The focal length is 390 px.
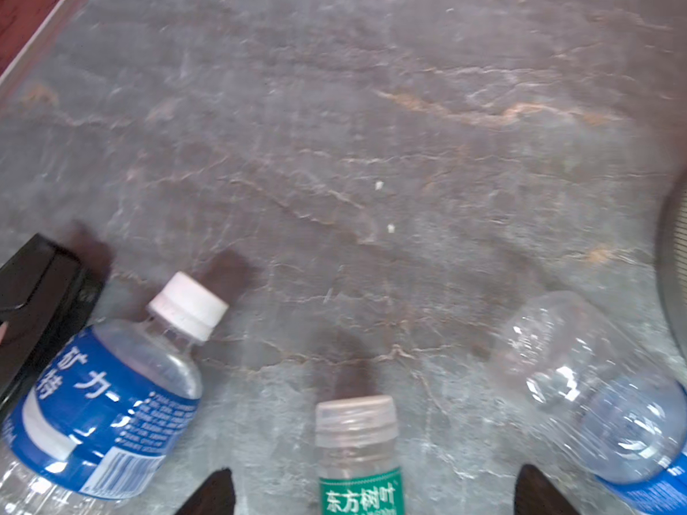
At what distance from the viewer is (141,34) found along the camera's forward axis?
281mm

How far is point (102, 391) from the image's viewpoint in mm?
162

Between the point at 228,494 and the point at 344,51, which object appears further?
the point at 344,51

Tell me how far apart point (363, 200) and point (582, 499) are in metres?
0.213

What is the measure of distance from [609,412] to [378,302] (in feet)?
0.422

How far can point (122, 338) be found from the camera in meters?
0.179

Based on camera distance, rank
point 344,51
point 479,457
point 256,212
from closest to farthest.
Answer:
point 479,457 → point 256,212 → point 344,51

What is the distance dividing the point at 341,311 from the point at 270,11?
0.691 ft

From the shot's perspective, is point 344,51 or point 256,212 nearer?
point 256,212

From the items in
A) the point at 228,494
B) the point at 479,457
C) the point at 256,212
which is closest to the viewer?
the point at 228,494

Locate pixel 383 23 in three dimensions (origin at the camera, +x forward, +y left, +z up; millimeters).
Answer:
(290, -31, 162)

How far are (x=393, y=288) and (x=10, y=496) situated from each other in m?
0.191

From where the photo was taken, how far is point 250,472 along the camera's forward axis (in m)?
0.213

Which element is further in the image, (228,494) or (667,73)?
(667,73)

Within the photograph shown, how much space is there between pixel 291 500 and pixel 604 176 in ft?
0.930

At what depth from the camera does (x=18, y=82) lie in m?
0.269

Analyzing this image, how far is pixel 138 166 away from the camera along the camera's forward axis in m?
0.257

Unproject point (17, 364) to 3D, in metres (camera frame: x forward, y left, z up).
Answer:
(0.198, 0.155, -0.048)

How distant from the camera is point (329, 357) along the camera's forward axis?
0.229m

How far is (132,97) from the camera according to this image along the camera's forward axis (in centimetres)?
26.9

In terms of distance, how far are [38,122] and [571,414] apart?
0.342m

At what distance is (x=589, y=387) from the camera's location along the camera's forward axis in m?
0.164

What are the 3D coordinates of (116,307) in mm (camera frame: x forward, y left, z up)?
(234, 129, -27)
